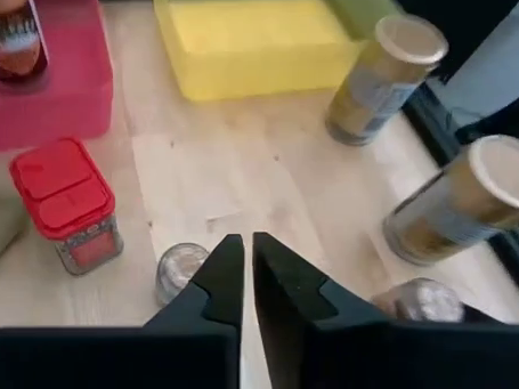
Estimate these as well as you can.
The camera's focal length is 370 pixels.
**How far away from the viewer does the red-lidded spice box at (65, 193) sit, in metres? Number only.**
0.223

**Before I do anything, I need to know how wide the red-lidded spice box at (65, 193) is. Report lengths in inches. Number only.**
1.9

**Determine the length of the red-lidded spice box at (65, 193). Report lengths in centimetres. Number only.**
9.3

